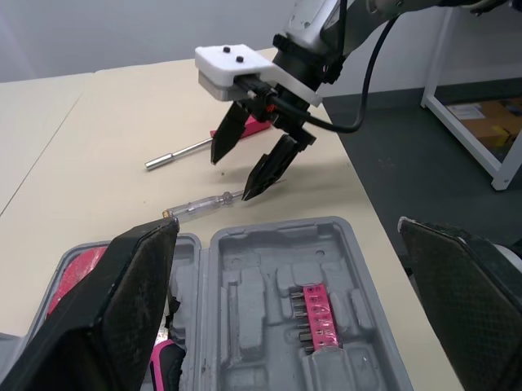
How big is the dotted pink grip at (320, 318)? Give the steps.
Physical span ≈ 4.1 cm
Endpoints: (314, 285), (326, 345)
Apparent span = √((326 − 314)² + (345 − 285)²) = 61 px
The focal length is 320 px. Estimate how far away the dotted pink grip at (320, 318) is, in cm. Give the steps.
Distance = focal length × physical span ÷ apparent span = 320 × 4.1 ÷ 61 = 21.5 cm
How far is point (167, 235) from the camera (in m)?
0.091
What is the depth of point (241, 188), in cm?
34.0
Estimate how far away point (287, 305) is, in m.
0.230
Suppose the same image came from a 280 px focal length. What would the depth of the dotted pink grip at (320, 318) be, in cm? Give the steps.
Distance = focal length × physical span ÷ apparent span = 280 × 4.1 ÷ 61 = 18.8 cm
